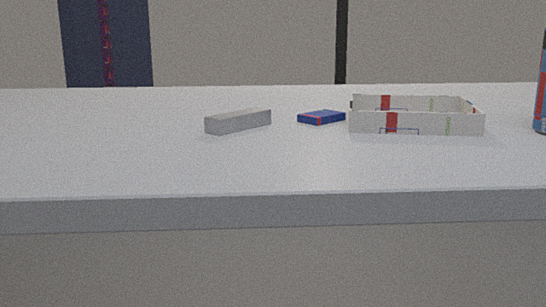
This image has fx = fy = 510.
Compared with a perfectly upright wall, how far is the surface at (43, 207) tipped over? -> 0°.
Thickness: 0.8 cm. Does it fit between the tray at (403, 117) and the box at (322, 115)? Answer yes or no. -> No.
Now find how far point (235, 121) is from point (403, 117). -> 19.1 cm.
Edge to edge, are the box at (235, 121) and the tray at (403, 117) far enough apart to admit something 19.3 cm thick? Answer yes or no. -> No.
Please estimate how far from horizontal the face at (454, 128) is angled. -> 90°.
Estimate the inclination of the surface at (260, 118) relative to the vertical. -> 0°.
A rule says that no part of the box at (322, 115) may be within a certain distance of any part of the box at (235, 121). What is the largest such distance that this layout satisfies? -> 3.4 cm.
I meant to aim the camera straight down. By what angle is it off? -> 75°.
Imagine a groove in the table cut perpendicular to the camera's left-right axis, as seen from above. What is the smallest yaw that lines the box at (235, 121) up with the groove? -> 42°.
